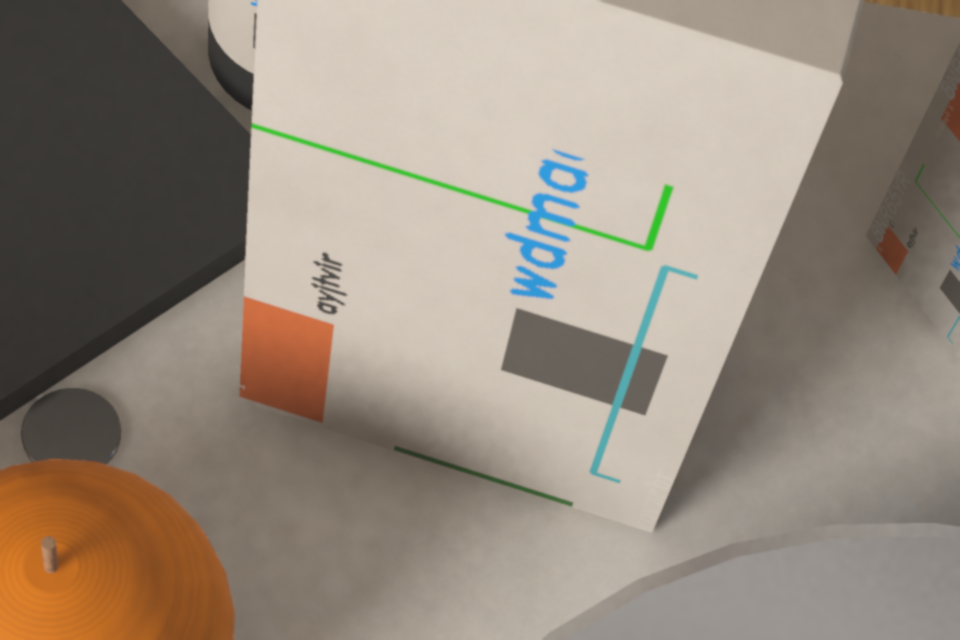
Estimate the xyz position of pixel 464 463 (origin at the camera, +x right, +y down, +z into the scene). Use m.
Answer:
(-0.003, 0.031, 0.482)

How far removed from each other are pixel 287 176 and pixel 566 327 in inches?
2.41

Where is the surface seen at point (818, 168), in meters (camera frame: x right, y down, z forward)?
(0.082, -0.037, 0.540)

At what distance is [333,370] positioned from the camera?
0.465m

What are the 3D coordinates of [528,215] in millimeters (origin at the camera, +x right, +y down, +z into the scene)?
(9, -19, 398)

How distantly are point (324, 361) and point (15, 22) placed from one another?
12.7cm

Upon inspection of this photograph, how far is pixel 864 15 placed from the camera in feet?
1.860

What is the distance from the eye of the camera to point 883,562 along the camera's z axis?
0.443m

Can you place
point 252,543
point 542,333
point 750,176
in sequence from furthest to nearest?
point 252,543, point 542,333, point 750,176

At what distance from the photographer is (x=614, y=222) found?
1.287 feet

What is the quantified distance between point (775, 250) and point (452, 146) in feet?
0.521

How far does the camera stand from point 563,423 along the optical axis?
1.495ft

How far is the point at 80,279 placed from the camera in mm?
491

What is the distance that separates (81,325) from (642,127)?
0.167m

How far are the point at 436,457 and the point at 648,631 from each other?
7.3 centimetres

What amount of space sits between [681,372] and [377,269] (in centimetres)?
6.2

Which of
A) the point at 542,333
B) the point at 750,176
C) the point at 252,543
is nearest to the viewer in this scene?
the point at 750,176

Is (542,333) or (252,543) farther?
(252,543)

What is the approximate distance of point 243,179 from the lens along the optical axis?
509 millimetres

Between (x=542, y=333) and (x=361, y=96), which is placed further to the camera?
(x=542, y=333)

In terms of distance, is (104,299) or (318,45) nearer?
(318,45)

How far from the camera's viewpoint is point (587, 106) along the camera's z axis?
36.7cm

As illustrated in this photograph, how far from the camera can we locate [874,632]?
451mm
